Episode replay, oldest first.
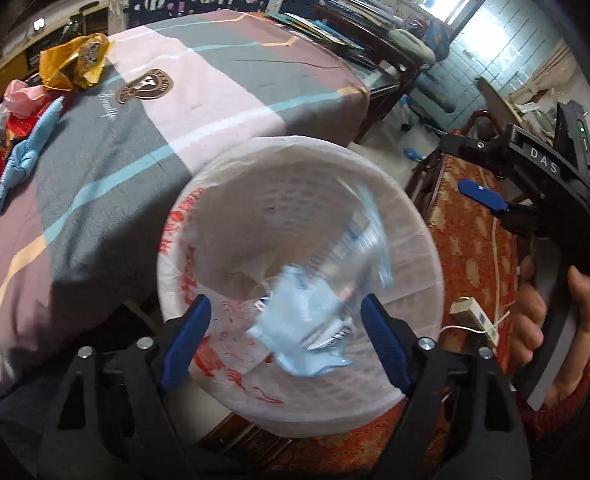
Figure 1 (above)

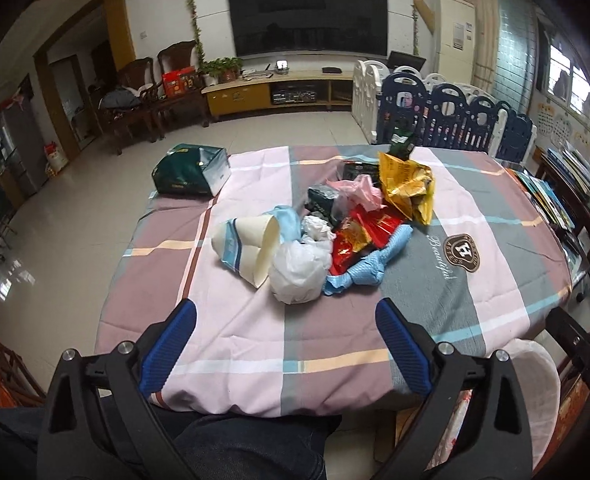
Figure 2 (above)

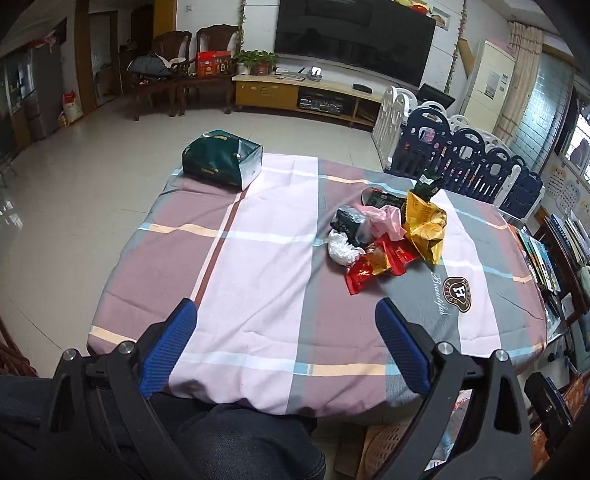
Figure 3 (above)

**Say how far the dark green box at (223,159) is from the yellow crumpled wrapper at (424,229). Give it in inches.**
15.7 inches.

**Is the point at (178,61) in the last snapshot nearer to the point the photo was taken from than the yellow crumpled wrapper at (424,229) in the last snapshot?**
No.

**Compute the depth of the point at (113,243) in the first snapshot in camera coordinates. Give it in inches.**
5.6 inches.

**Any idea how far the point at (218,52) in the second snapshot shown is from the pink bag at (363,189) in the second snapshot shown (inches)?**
104.9 inches.

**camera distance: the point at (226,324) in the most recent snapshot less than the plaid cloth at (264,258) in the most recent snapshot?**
Yes.

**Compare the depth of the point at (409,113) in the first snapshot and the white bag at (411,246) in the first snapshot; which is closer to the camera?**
The white bag at (411,246) in the first snapshot.

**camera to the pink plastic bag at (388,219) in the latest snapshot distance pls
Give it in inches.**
13.0 inches.

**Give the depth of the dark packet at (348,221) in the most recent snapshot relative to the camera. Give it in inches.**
14.0 inches.

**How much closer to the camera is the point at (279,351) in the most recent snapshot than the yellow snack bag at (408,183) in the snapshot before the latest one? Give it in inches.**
3.4 inches.

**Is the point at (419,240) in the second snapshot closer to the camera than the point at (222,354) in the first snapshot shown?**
No.

